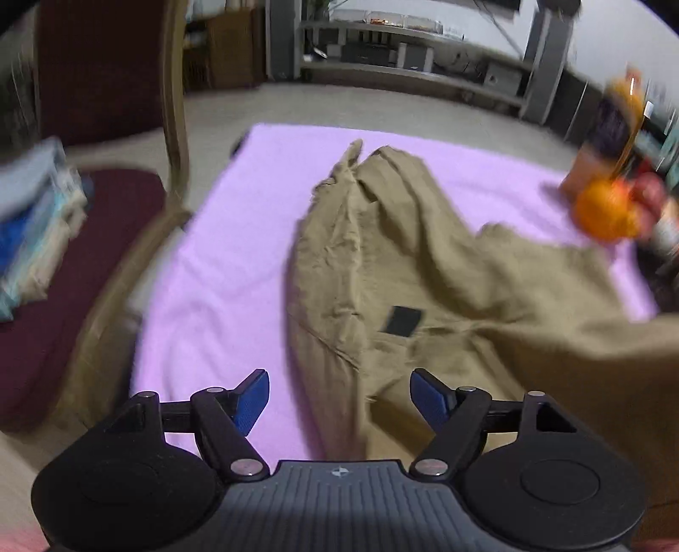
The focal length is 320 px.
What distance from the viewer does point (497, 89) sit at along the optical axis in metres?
1.658

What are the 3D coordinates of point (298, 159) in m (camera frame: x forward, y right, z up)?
(0.450, -0.066, 0.219)

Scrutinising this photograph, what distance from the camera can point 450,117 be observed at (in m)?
1.601

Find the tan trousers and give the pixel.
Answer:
(425, 276)

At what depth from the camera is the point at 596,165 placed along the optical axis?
36.3 cm

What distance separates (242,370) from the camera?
252mm

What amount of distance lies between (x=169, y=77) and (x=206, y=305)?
0.315 meters

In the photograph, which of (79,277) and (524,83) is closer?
(79,277)

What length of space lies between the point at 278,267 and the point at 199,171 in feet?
3.382

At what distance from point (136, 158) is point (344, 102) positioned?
1.186 metres

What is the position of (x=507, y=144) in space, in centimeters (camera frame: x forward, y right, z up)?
(147.2, 95.3, 90.1)

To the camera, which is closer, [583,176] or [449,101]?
[583,176]

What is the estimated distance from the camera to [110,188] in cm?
32.2

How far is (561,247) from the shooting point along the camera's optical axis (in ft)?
1.118

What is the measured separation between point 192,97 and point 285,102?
2.585 ft

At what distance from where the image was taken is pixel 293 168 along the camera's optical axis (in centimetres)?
43.4

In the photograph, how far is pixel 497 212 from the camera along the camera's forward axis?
396 mm

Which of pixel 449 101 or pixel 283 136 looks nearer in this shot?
pixel 283 136
